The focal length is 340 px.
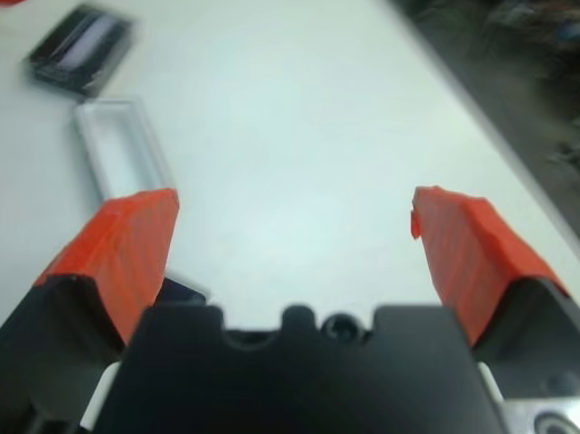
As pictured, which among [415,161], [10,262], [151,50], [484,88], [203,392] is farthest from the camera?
[484,88]

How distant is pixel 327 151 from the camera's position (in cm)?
38.4

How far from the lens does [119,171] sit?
26.3cm

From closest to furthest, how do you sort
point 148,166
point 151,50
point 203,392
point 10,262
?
point 203,392 → point 10,262 → point 148,166 → point 151,50

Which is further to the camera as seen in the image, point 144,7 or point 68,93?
point 144,7

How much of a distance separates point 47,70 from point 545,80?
337.9 centimetres

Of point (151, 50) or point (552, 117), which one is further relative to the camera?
point (552, 117)

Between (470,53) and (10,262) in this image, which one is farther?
(470,53)

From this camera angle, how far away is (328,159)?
0.38 metres

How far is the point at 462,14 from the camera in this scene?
97.37 inches

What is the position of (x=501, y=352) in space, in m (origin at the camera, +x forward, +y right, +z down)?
(0.078, 0.050, 0.032)

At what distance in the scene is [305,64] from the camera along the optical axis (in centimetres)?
45.0

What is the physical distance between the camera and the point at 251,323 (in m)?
0.26

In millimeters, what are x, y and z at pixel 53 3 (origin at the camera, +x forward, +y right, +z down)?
(340, -237, -214)

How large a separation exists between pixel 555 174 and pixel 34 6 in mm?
2457

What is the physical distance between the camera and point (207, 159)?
1.036ft

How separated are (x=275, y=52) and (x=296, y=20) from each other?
0.10 m

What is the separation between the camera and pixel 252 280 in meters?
0.27

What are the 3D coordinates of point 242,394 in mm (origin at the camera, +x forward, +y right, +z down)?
(47, -7, 25)

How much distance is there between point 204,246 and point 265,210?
6.8 centimetres

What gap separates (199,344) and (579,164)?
282.0 centimetres

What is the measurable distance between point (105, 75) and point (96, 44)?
27mm

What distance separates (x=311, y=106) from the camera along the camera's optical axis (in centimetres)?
41.2
